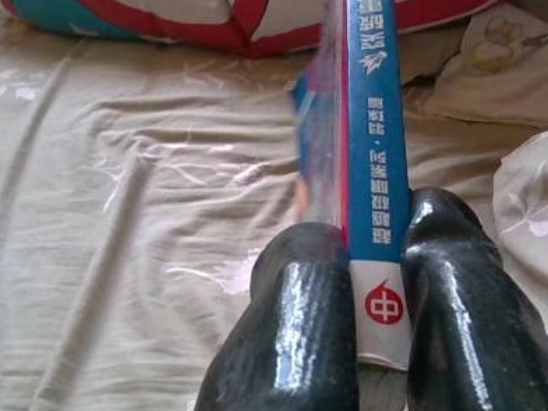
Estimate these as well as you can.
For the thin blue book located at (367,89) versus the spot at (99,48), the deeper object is the spot at (99,48).
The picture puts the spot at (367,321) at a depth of 8 cm.
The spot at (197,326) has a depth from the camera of 51 cm.
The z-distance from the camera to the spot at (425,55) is 73 cm.
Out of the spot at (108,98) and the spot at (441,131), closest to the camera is the spot at (441,131).
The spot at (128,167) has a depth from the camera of 69 cm.
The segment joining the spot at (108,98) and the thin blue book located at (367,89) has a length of 76 cm.
